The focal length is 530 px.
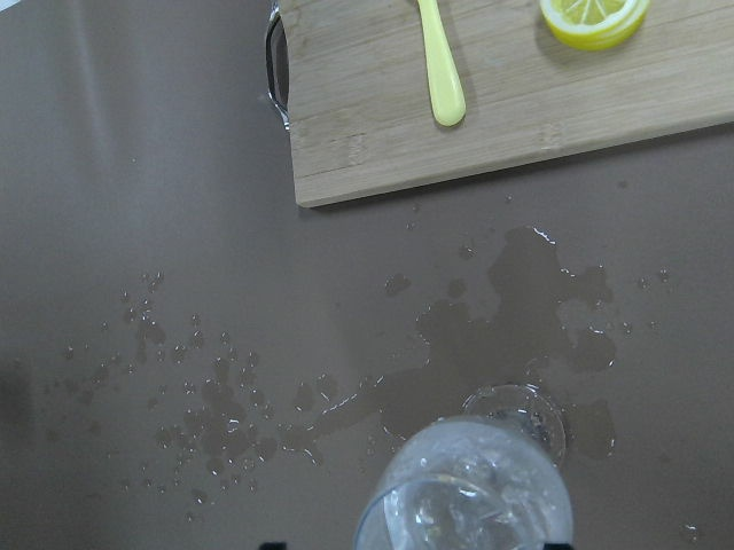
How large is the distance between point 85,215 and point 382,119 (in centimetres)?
30.9

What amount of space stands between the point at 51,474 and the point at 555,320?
18.66 inches

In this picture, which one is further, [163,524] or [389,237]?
[163,524]

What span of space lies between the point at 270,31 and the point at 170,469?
0.37 meters

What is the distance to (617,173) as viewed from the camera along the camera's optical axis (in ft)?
1.10

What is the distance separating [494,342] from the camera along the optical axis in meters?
0.36

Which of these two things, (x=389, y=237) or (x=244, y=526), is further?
(x=244, y=526)

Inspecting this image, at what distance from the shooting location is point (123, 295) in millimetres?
478

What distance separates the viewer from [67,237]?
509mm

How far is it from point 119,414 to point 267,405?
0.15 meters

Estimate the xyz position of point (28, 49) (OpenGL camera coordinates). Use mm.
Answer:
(-353, 232, -547)

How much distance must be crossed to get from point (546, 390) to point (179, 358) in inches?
11.67

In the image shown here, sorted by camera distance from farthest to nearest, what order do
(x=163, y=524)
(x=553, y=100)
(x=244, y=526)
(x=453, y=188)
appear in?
(x=163, y=524), (x=244, y=526), (x=453, y=188), (x=553, y=100)

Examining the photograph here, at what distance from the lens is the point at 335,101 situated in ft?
1.29

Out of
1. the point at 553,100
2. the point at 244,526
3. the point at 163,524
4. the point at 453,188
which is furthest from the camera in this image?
the point at 163,524

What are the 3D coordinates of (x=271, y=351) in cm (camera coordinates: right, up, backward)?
(-7.7, -6.2, -41.9)

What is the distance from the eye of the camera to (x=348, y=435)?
15.40 inches

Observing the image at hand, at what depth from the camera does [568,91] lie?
13.14 inches

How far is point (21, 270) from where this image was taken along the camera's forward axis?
1.736 ft

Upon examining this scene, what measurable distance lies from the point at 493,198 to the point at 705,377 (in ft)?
0.55

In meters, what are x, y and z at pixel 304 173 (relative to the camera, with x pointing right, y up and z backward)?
(-0.048, 0.075, -0.398)

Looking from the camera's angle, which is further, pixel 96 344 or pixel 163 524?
pixel 96 344

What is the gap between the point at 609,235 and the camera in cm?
33.6
